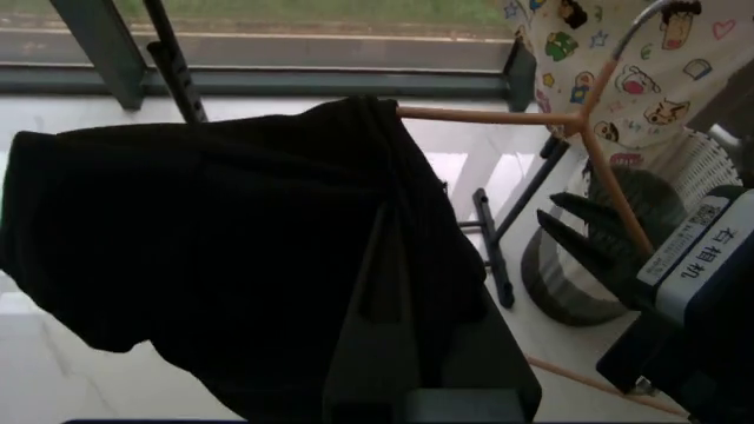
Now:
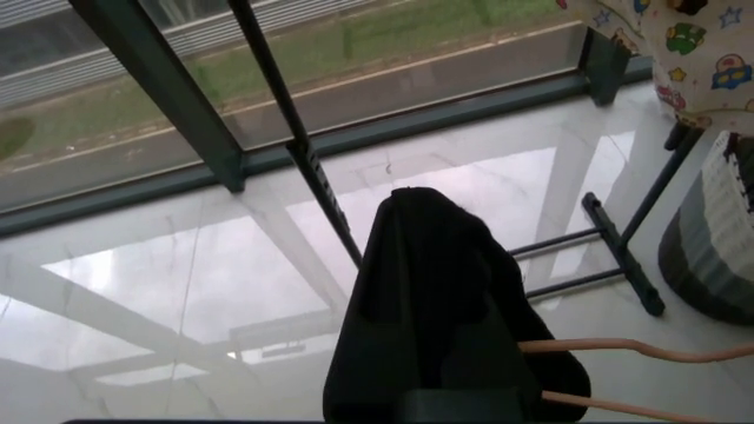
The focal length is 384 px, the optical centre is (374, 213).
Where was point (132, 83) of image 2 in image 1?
out of view
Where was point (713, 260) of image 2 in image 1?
[555, 264]
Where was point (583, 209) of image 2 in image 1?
[472, 202]
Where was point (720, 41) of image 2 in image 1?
[584, 58]
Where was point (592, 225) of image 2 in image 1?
[475, 218]
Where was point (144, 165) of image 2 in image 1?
[18, 51]
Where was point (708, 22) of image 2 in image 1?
[582, 39]
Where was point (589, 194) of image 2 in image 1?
[480, 190]
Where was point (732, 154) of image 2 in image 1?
[587, 173]
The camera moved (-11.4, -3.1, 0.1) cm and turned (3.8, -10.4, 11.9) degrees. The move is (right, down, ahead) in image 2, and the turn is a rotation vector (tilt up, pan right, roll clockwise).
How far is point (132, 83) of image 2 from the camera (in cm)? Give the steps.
Same point in image 1: out of view, so can't triangulate
Depth ≈ 122.8 cm
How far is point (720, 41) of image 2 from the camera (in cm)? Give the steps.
Same point in image 1: (584, 58)
Lens distortion: small
Without the rotation = (584, 58) rotated by (-3.8, 10.4, -11.9) degrees = (637, 20)
Disparity in x = 637 - 720 = -83 px
Pixels from centre = 637 - 374 = 263 px
Depth = (focal length * move right - pixels from centre * move ahead) / disparity = (384 * (-11.4) - 263 * 0.1) / (-83) = (-4377.6 - 26.3) / (-83) = -4403.9 / (-83) = 53.1 cm
